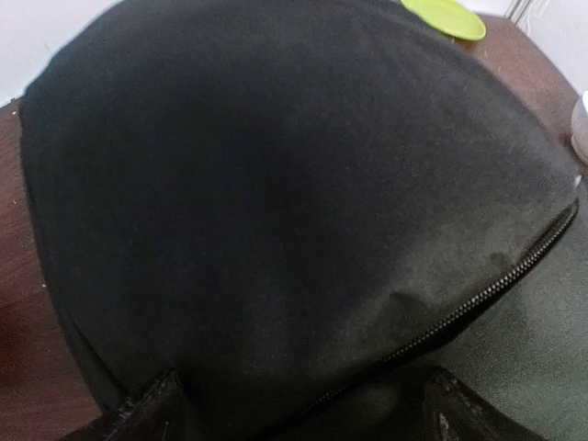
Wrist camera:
How much more distant than the point at (466, 197) is the point at (249, 44)?
Answer: 3.6 cm
Judging by depth only, is the point at (255, 243) nearer to the viewer than the point at (148, 43)? Write 1 for yes and 0 for no.
Answer: 1
Determine the additional camera distance of the point at (449, 140) over the point at (278, 331).
Answer: 3.1 cm
depth from camera for the point at (280, 245)
Answer: 12.4 cm
how far the point at (449, 140) from the point at (249, 44)
Answer: 12.9 cm
